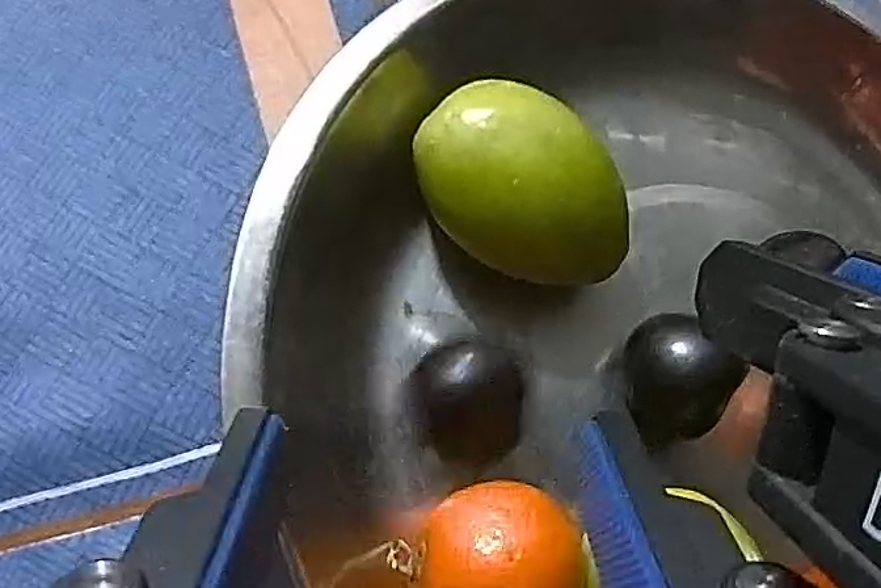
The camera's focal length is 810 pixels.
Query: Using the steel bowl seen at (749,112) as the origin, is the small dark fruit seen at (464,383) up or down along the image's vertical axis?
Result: down
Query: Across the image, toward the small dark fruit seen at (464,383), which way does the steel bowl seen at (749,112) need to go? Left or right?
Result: left
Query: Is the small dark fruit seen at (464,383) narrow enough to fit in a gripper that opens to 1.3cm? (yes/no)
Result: no
